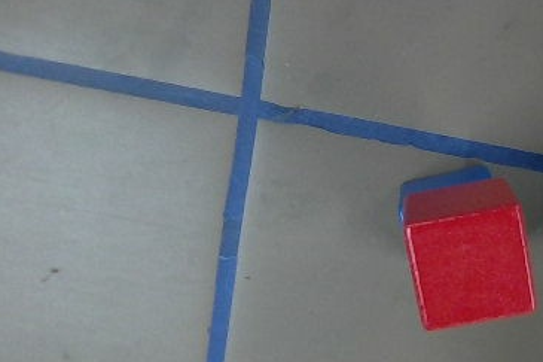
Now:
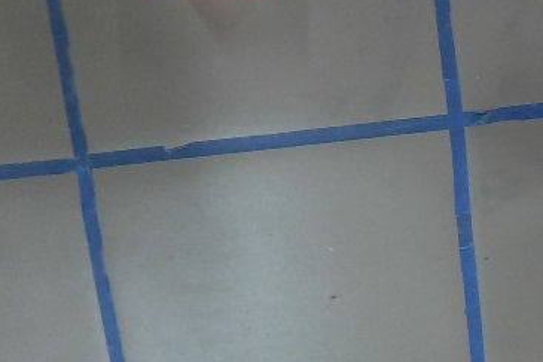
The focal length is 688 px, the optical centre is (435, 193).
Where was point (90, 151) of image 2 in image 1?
out of view
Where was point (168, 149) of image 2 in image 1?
out of view
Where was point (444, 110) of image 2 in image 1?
[237, 91]
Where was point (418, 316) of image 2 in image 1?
[150, 319]
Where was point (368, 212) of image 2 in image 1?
[116, 184]
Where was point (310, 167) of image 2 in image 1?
[55, 110]
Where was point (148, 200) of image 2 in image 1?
out of view
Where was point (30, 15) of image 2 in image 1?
out of view
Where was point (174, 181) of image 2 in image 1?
out of view
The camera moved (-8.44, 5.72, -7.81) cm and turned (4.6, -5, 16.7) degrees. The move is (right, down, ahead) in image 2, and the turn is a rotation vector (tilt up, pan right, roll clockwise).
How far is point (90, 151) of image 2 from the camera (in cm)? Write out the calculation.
Same point in image 1: out of view, so can't triangulate
Depth by eye: about 45.0 cm
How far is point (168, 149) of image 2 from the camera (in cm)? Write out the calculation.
Same point in image 1: out of view, so can't triangulate
Depth by eye: about 45.0 cm
